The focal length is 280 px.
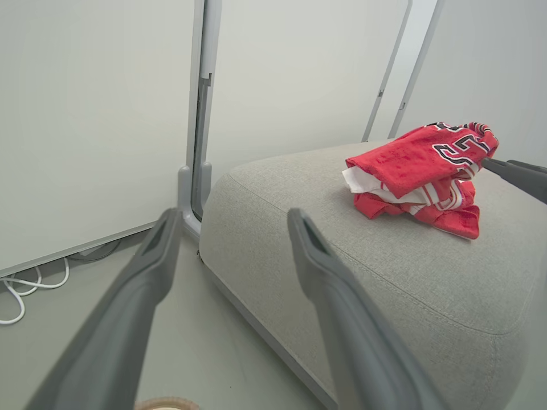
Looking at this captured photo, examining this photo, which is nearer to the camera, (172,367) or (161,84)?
(172,367)

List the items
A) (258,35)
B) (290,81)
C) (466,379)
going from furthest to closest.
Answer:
1. (290,81)
2. (258,35)
3. (466,379)

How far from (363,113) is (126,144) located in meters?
1.208

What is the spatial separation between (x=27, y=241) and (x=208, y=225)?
0.413 m

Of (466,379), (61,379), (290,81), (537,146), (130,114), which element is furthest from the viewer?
(537,146)

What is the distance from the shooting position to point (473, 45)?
47.12 inches

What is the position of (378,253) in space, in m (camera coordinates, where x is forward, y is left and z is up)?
(0.399, -0.144, -0.066)

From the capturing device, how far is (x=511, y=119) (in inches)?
46.10

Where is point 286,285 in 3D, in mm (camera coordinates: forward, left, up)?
(459, -21, -131)

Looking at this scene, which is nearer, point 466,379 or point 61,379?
point 61,379

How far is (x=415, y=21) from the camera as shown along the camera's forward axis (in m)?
1.298

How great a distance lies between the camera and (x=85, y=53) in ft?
1.609

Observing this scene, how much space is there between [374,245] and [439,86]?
1270 millimetres

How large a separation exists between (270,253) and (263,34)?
0.656 metres

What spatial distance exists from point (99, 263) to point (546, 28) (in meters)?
1.711

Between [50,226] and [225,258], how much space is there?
41.7 cm

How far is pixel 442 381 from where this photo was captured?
0.328m

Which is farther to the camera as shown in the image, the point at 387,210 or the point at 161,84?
the point at 161,84

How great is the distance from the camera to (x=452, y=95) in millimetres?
1300

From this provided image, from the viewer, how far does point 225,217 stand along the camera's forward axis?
1.822 feet

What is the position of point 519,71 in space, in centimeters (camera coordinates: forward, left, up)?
(111.5, -95.7, 52.1)

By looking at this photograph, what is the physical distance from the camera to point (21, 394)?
426 millimetres

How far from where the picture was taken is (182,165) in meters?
0.794
